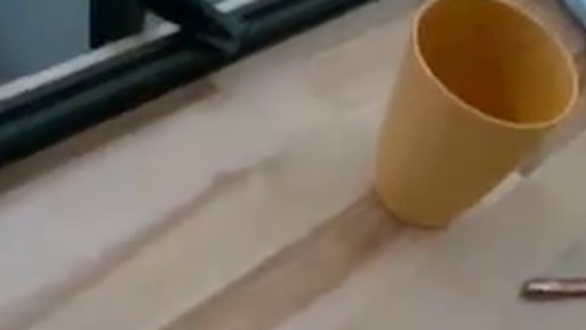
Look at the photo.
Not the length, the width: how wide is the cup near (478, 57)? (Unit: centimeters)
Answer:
6.7
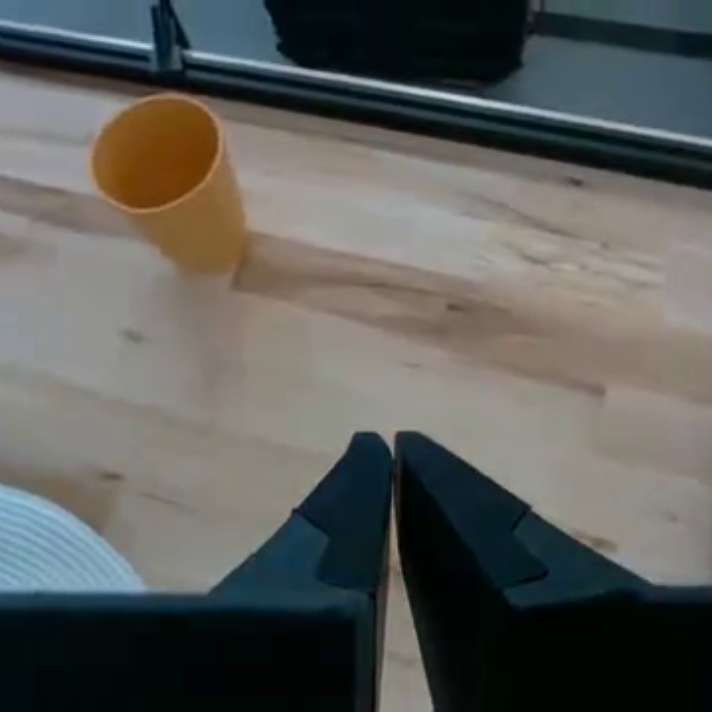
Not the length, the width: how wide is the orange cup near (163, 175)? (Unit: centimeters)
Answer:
7.3
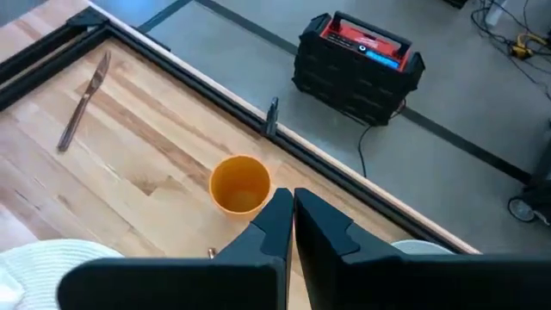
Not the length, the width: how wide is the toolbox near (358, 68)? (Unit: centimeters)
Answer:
51.5
